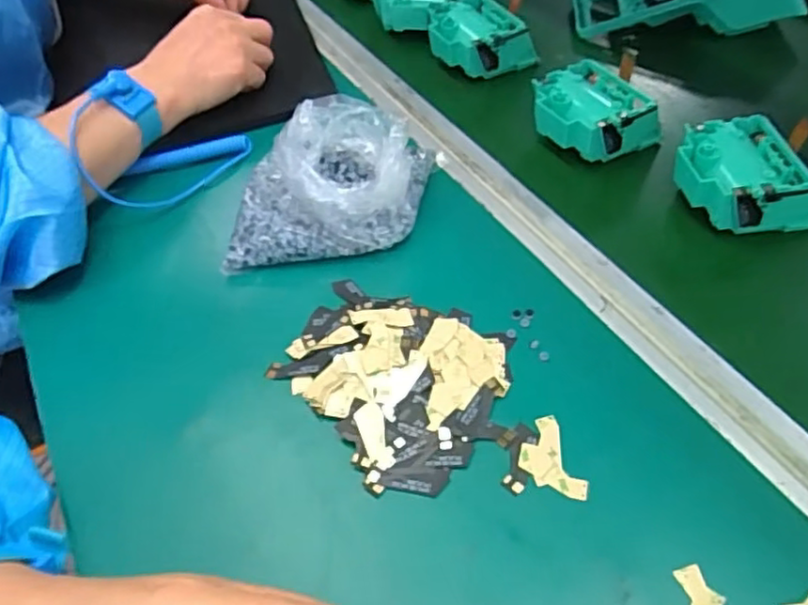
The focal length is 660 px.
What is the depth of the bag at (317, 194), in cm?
45.3
